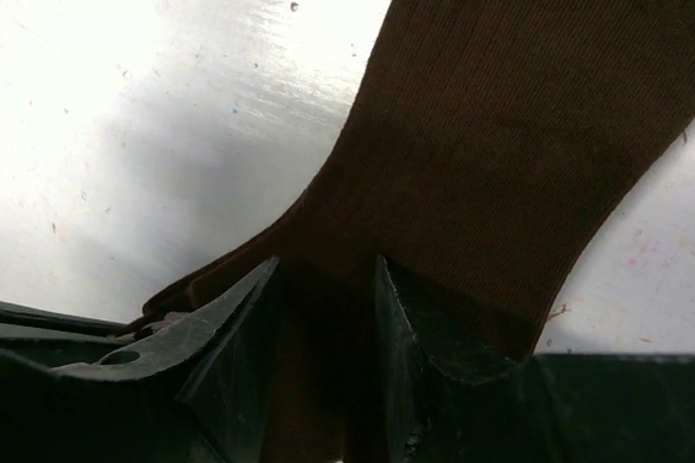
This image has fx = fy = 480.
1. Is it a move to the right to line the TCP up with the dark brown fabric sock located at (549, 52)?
yes
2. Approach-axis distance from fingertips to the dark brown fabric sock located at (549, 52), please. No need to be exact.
3 centimetres
